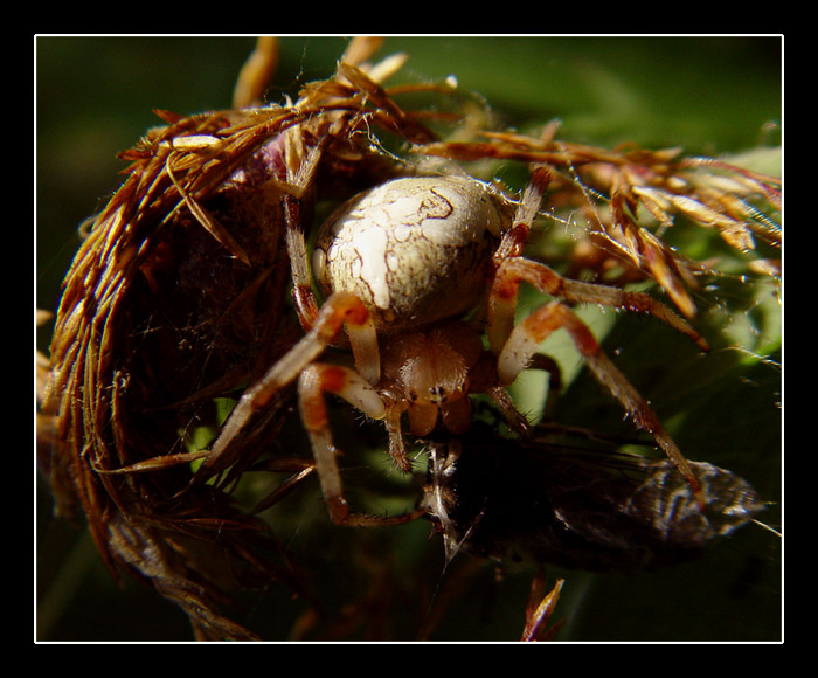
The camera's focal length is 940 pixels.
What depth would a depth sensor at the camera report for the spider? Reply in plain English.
The spider appears at a camera distance of 4.3 cm.
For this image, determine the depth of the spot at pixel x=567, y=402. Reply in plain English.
The spot at pixel x=567, y=402 sits 4.7 cm from the camera.
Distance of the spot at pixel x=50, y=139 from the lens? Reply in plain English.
The distance from the camera to the spot at pixel x=50, y=139 is 5.6 cm.
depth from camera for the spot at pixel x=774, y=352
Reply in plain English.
The depth of the spot at pixel x=774, y=352 is 4.3 cm.
